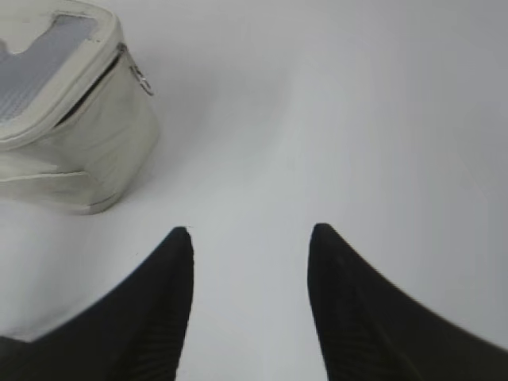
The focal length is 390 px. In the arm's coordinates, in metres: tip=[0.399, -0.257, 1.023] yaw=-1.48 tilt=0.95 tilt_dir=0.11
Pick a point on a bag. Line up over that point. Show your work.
Bag: pixel (86, 151)
Going straight down, the gripper lands at: (255, 351)
Gap right in the picture ≈ -0.130 m
Gap up in the picture ≈ 0.136 m
Picture right, in the arm's axes = (cos(yaw), sin(yaw)) = (cos(-1.48), sin(-1.48)) = (0.091, -0.996)
Picture up, in the arm's axes = (-sin(yaw), cos(yaw)) = (0.996, 0.091)
Move = gap right × picture right + gap up × picture up = -0.130 × (0.091, -0.996) + 0.136 × (0.996, 0.091) = (0.124, 0.142) m
Goal = tip + move = (0.399, -0.257) + (0.124, 0.142) = (0.523, -0.115) m
Distance to move = √(0.124² + 0.142²) = 0.189 m
Already lined up (within 0.02 m)? 0.189 ≥ 0.02, so no
